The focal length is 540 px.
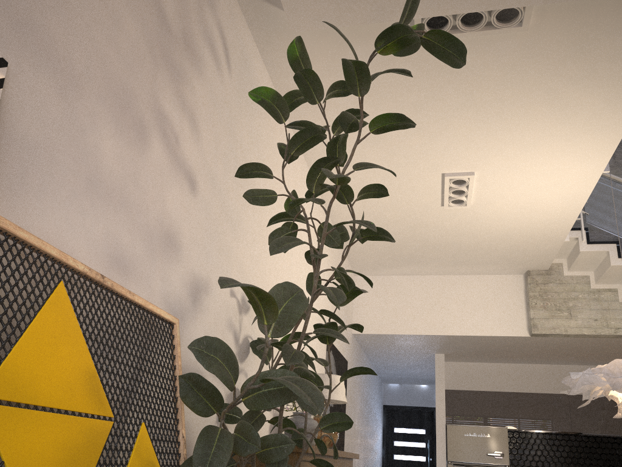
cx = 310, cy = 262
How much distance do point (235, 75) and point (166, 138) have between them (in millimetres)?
991

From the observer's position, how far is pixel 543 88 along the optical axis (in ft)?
11.9

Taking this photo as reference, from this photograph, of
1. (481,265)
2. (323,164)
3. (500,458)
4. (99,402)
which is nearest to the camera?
(99,402)

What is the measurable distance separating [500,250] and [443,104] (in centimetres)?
293

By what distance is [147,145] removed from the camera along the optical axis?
2104mm

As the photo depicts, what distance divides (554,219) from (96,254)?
4.88m

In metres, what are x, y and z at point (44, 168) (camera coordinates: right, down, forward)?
(-0.76, -0.27, 1.54)

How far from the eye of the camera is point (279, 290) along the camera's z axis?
5.49ft

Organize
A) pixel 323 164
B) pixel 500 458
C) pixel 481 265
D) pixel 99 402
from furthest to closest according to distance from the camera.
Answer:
1. pixel 500 458
2. pixel 481 265
3. pixel 323 164
4. pixel 99 402

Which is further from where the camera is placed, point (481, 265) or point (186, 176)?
point (481, 265)

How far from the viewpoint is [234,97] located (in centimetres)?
303

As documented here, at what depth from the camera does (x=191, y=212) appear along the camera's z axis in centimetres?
247

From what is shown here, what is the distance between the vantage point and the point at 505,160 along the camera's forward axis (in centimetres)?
449

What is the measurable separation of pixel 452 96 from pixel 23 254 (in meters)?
3.12

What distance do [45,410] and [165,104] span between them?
1.38 meters

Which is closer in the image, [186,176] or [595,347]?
[186,176]

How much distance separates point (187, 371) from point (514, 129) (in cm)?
306

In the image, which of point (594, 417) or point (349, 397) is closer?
point (349, 397)

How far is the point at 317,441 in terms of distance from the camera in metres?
2.54

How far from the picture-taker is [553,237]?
587 centimetres

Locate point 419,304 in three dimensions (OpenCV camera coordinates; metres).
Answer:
(1.45, 0.55, 7.18)

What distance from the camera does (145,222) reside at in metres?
2.08

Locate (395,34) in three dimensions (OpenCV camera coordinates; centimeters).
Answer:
(32, -85, 200)
